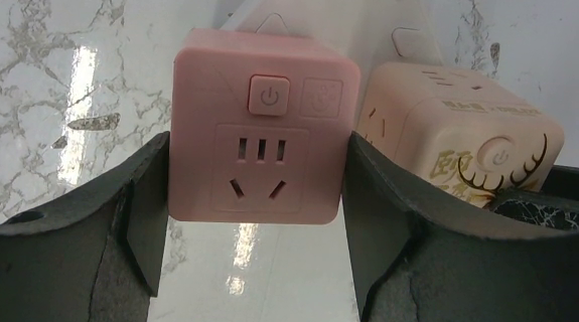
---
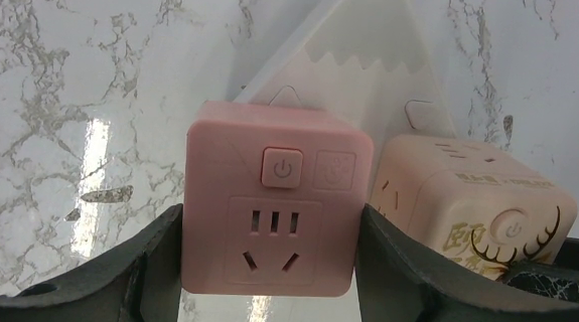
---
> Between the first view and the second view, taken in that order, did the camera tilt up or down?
up
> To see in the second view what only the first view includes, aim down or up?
down
